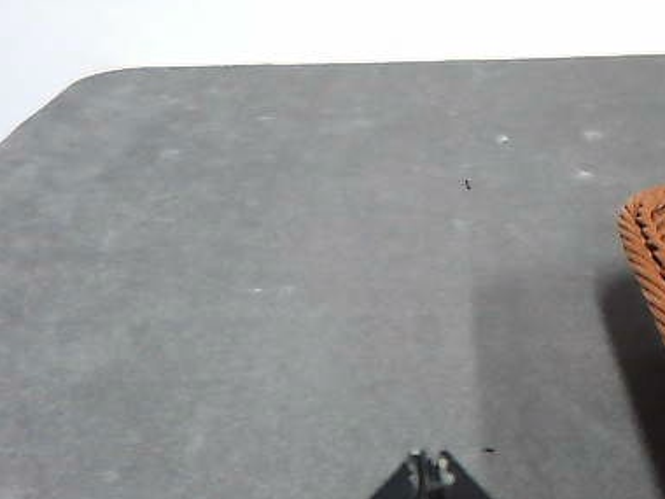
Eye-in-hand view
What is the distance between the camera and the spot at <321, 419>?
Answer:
approx. 323mm
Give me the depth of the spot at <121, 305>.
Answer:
approx. 416mm
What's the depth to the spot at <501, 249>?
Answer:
approx. 435mm
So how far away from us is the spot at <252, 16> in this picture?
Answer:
approx. 760mm
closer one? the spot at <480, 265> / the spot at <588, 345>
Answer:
the spot at <588, 345>
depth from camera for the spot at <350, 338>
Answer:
approx. 372mm
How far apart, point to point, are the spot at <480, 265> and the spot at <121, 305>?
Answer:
approx. 186mm
